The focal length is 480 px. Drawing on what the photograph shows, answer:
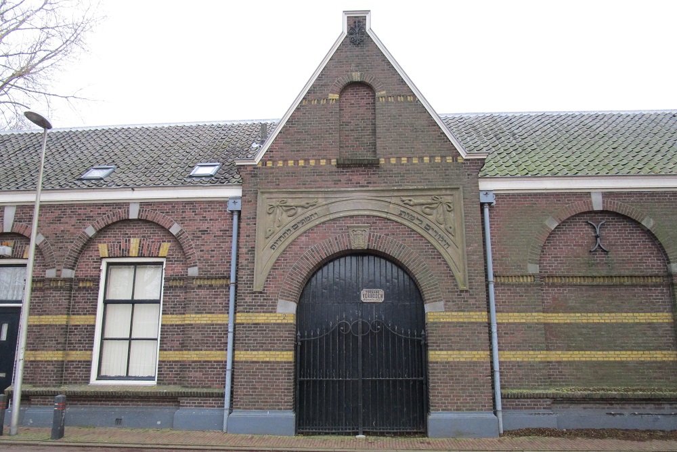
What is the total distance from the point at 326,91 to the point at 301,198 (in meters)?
2.67

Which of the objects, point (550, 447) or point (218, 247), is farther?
point (218, 247)

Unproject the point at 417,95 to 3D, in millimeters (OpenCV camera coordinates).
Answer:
(1842, -3036, 11109)

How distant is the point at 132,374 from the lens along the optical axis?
11.0 m

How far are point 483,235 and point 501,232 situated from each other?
0.43 m

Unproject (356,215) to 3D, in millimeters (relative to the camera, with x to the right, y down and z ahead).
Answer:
(401, -227, 10625)

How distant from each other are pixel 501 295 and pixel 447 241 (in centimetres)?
172

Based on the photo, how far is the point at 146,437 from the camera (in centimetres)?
962

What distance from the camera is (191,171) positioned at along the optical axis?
1212 cm

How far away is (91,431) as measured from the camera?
10.1 meters

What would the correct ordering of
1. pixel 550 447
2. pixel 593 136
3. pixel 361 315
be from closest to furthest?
1. pixel 550 447
2. pixel 361 315
3. pixel 593 136

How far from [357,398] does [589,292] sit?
18.7 feet

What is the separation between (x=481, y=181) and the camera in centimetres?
1096

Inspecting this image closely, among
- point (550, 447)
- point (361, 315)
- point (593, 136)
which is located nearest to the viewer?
point (550, 447)

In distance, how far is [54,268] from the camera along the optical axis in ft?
37.3

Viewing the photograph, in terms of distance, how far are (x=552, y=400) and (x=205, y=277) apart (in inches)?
315

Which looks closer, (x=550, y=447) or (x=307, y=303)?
(x=550, y=447)

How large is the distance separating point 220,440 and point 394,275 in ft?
16.1

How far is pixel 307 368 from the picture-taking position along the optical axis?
10.3m

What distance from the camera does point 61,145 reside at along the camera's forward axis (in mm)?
14688

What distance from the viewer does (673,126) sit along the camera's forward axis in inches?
537

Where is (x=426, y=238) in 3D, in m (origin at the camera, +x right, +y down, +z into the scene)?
(1.94, 0.27, 10.43)

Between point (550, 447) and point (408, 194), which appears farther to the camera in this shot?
point (408, 194)
